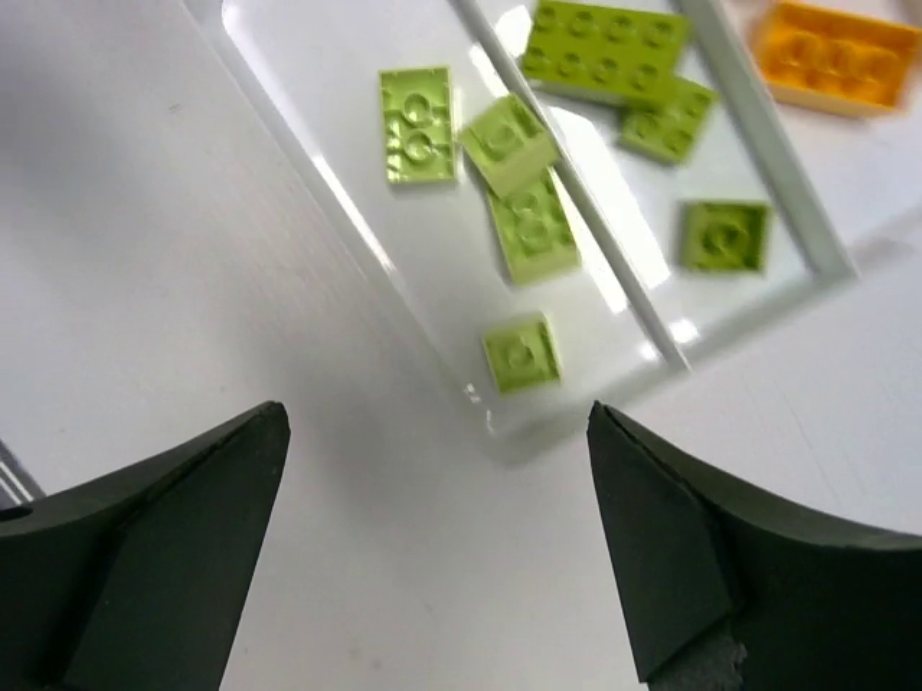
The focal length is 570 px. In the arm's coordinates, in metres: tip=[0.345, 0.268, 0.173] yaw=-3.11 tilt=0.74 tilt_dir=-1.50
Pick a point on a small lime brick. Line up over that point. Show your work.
Small lime brick: pixel (520, 349)
Spot straight below the gripper: (460, 343)
Gap right in the image ≈ 0.030 m
Gap up in the image ≈ 0.001 m
Image right, in the arm's axes = (cos(yaw), sin(yaw)) = (cos(-3.11), sin(-3.11)) = (-1.000, -0.032)
Image up, in the arm's axes = (-sin(yaw), cos(yaw)) = (0.032, -1.000)
Move = gap right × image right + gap up × image up = 0.030 × (-1.000, -0.032) + 0.001 × (0.032, -1.000) = (-0.030, -0.002) m
Target = tip + move = (0.345, 0.268) + (-0.030, -0.002) = (0.315, 0.266) m
Length of the move = √((-0.030)² + (-0.002)²) = 0.030 m
Lined up to begin with (within 0.02 m)? 0.030 ≥ 0.02, so no
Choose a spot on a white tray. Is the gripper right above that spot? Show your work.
White tray: pixel (628, 320)
Spot straight below the gripper: (460, 343)
Gap right in the image ≈ 0.085 m
Gap up in the image ≈ 0.013 m
Image right, in the arm's axes = (cos(yaw), sin(yaw)) = (cos(-3.11), sin(-3.11)) = (-1.000, -0.032)
Image up, in the arm's axes = (-sin(yaw), cos(yaw)) = (0.032, -1.000)
Move = gap right × image right + gap up × image up = 0.085 × (-1.000, -0.032) + 0.013 × (0.032, -1.000) = (-0.085, -0.016) m
Target = tip + move = (0.345, 0.268) + (-0.085, -0.016) = (0.260, 0.252) m
Length of the move = √((-0.085)² + (-0.016)²) = 0.086 m
Lined up (within 0.02 m)? 0.086 ≥ 0.02, so no
